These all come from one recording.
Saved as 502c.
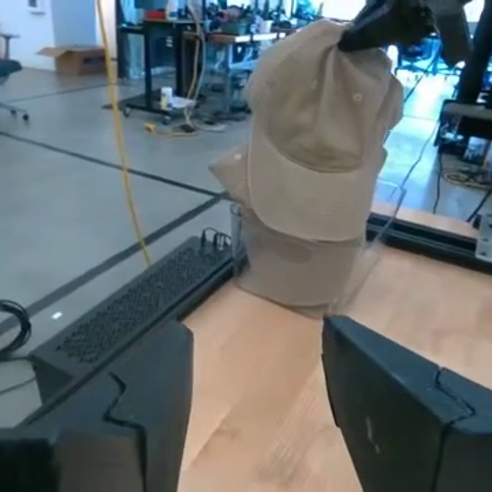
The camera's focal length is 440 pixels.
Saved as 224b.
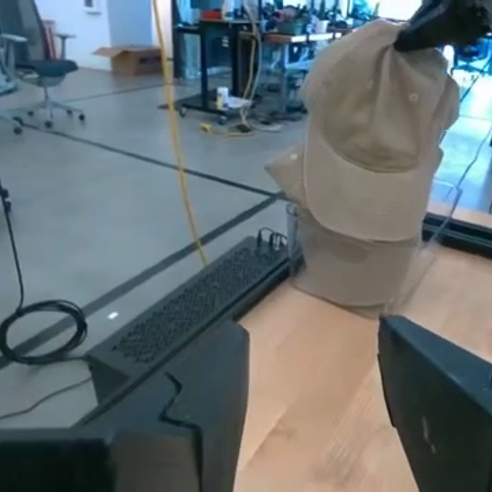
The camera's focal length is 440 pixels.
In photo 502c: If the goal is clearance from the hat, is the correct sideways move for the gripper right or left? Left
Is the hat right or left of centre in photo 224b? Right
